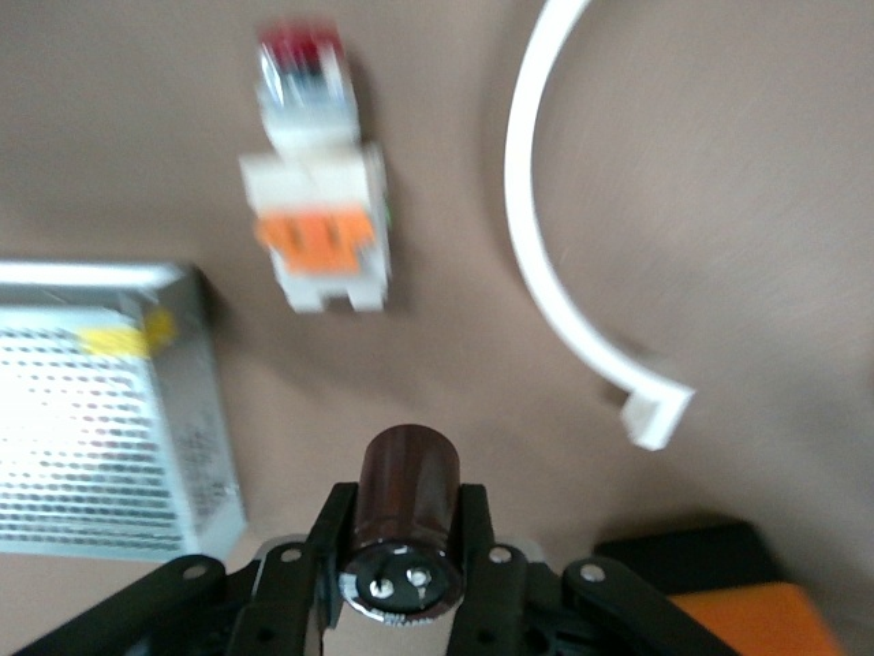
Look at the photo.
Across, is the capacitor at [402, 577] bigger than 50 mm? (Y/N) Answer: N
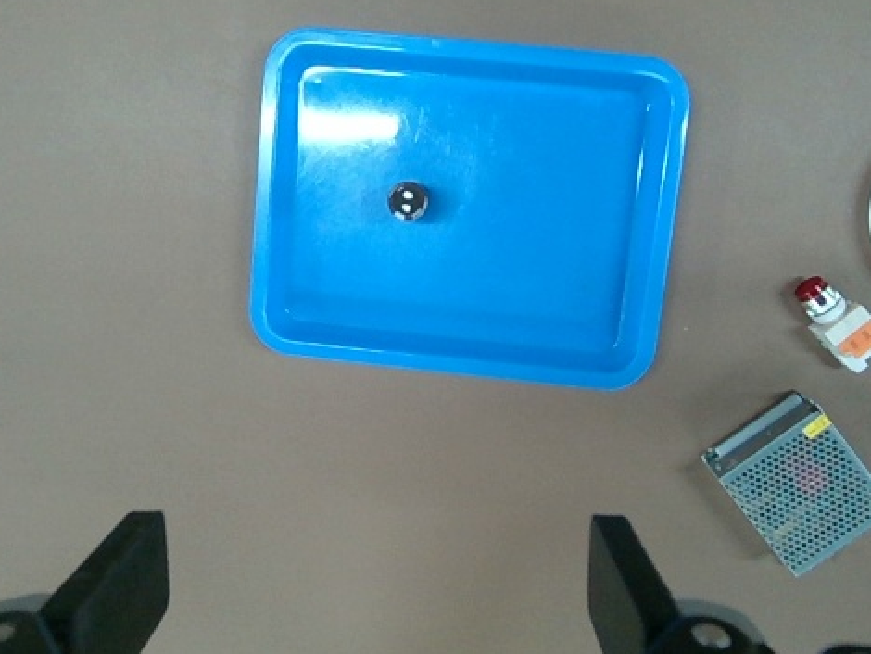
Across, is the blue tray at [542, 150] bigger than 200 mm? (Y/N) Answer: Y
